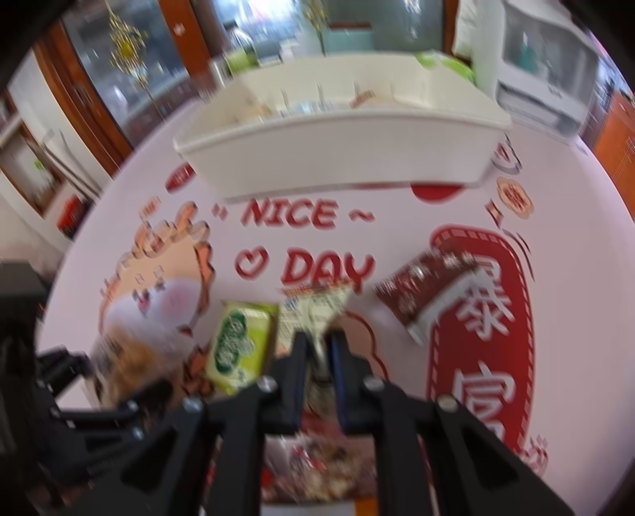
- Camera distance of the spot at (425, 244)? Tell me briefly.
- The spot at (425, 244) sits 7.3 inches from the camera.
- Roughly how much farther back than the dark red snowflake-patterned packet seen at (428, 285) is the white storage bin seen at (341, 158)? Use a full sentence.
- The camera's distance to the white storage bin seen at (341, 158) is greater than its distance to the dark red snowflake-patterned packet seen at (428, 285) by 1.5 inches.
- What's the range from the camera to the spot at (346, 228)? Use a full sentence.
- Looking through the camera, the spot at (346, 228) is about 8.0 inches away.
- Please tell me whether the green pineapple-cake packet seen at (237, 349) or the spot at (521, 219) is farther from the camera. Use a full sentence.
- Seen from the camera, of the green pineapple-cake packet seen at (237, 349) and the spot at (521, 219) the further one is the spot at (521, 219).
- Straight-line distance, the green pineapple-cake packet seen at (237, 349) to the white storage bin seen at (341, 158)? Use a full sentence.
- The distance of the green pineapple-cake packet seen at (237, 349) from the white storage bin seen at (341, 158) is about 6.7 inches.
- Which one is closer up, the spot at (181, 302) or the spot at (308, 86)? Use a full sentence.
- Out of the spot at (181, 302) and the spot at (308, 86), closest to the camera is the spot at (181, 302).
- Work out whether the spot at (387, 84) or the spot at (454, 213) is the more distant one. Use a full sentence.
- Between the spot at (387, 84) and the spot at (454, 213), the object deeper in the scene is the spot at (387, 84).
